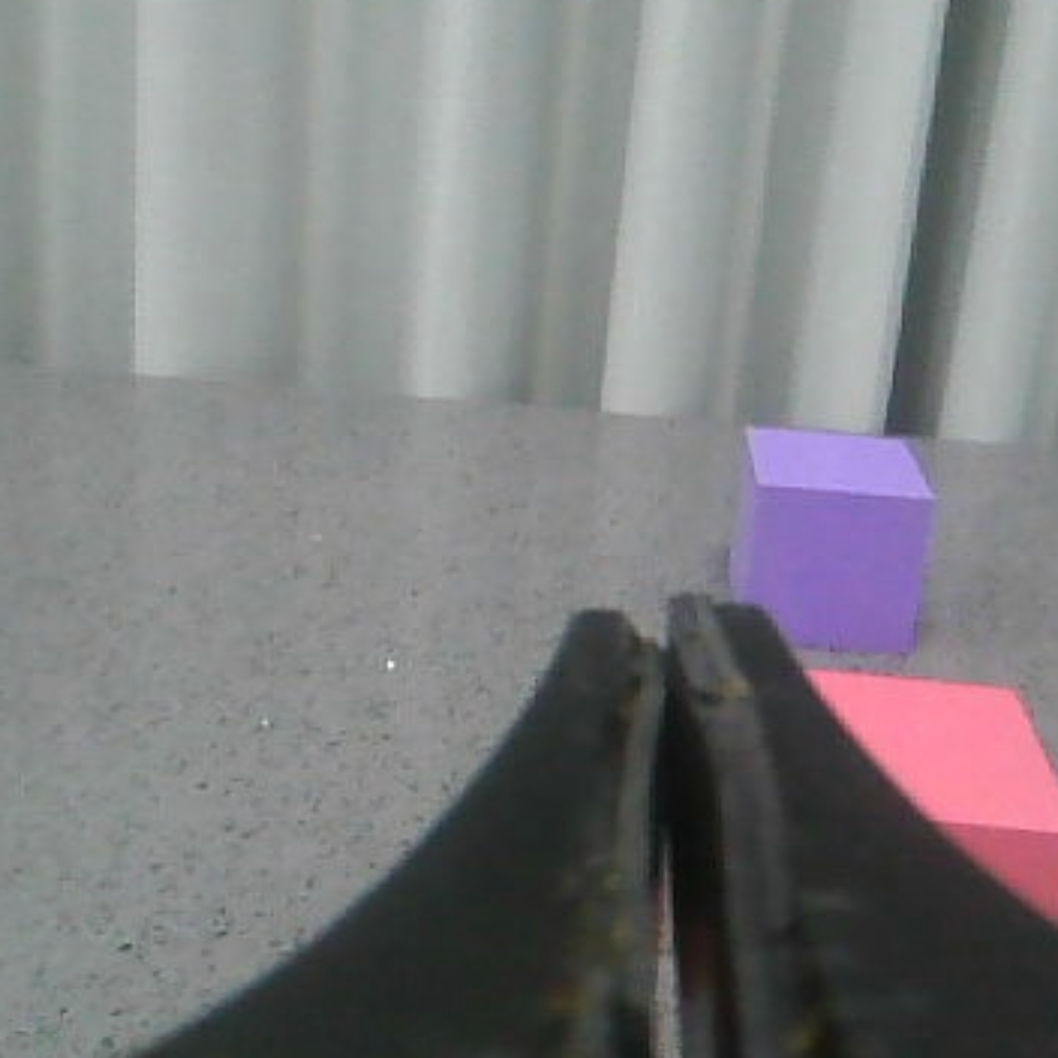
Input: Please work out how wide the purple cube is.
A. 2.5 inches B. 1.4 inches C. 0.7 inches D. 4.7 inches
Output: A. 2.5 inches
